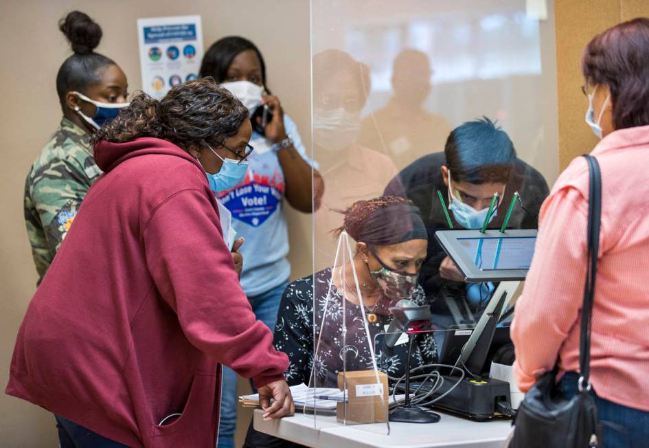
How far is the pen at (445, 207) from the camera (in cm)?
407.9
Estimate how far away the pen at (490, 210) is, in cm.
407.9
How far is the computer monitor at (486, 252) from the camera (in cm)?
394.3
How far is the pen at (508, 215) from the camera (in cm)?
409.3
